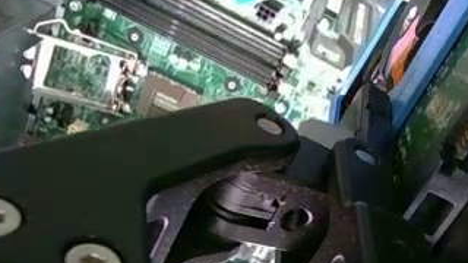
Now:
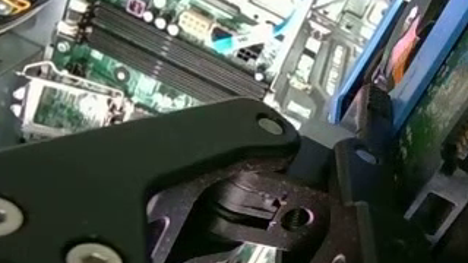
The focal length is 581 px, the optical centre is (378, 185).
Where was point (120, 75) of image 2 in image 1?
[134, 36]
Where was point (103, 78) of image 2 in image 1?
[116, 39]
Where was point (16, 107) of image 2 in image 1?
[27, 68]
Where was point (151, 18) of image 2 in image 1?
out of view
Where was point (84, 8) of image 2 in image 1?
out of view
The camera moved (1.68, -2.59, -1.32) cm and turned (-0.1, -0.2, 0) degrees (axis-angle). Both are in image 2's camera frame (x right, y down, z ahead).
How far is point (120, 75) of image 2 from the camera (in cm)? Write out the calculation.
In image 1: (134, 36)
Lens distortion: small
Corrected for the turn = (134, 36) rotated by (0.1, 0.2, 0) degrees = (136, 35)
Shift in y = 35 - 75 = -40 px
Pixels from centre = 35 - 185 = -150 px
Depth = (focal length · move down - pixels from centre · move ahead) / shift = (581 · (-2.59) - (-150) · (-1.32)) / (-40) = (-1504.79 - 198) / (-40) = -1702.79 / (-40) = 42.6 cm
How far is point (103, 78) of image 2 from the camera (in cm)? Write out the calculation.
In image 1: (116, 39)
Lens distortion: small
Corrected for the turn = (116, 39) rotated by (0.1, 0.2, 0) degrees = (118, 38)
Shift in y = 38 - 78 = -40 px
Pixels from centre = 38 - 185 = -147 px
Depth = (focal length · move down - pixels from centre · move ahead) / shift = (581 · (-2.59) - (-147) · (-1.32)) / (-40) = (-1504.79 - 194.04) / (-40) = -1698.83 / (-40) = 42.5 cm
